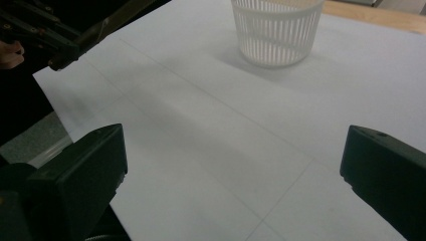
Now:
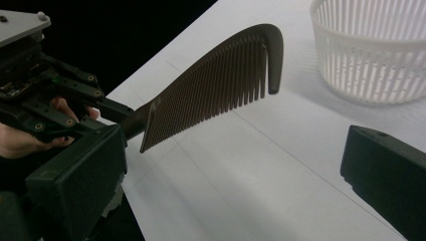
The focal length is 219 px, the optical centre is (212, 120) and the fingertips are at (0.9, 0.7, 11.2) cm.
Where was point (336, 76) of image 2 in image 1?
[247, 47]
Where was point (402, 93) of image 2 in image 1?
[286, 57]
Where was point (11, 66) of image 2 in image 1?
out of view
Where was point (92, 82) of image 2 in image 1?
[49, 12]
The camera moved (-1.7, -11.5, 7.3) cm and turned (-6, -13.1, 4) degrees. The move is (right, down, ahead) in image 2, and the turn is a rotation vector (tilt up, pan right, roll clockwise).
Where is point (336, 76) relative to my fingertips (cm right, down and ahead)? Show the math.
Match in image 1: (247, 47)
Lens distortion: small
Corrected for the turn = (247, 47) rotated by (6, 13.1, -4) degrees = (297, 10)
Shift in y = 10 - 76 = -66 px
Pixels from centre = 10 - 120 = -110 px
Depth = (focal length * move down - pixels from centre * move ahead) / shift = (219 * (-11.5) - (-110) * 7.3) / (-66) = (-2518.5 - (-803)) / (-66) = -1715.5 / (-66) = 26.0 cm
Right of the camera = (x - centre x) * depth / focal length = (336 - 212) * 26.0 / 219 = 14.7 cm
Down from the camera = (y - centre y) * depth / focal length = (76 - 120) * 26.0 / 219 = -5.2 cm
From the fingertips = (right, down, depth) - fingertips = (14.7, -5.2, 26.0) - (0.9, 0.7, 11.2) = (13.8, -5.9, 14.8) cm
Between the fingers? no
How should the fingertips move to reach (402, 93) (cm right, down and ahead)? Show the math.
Match in image 1: (286, 57)
Lens distortion: small
Corrected for the turn = (286, 57) rotated by (6, 13.1, -4) degrees = (346, 14)
Shift in y = 14 - 93 = -79 px
Pixels from centre = 14 - 120 = -106 px
Depth = (focal length * move down - pixels from centre * move ahead) / shift = (219 * (-11.5) - (-106) * 7.3) / (-79) = (-2518.5 - (-773.8)) / (-79) = -1744.7 / (-79) = 22.1 cm
Right of the camera = (x - centre x) * depth / focal length = (402 - 212) * 22.1 / 219 = 19.2 cm
Down from the camera = (y - centre y) * depth / focal length = (93 - 120) * 22.1 / 219 = -2.7 cm
From the fingertips = (right, down, depth) - fingertips = (19.2, -2.7, 22.1) - (0.9, 0.7, 11.2) = (18.3, -3.4, 10.9) cm
Between the fingers? no
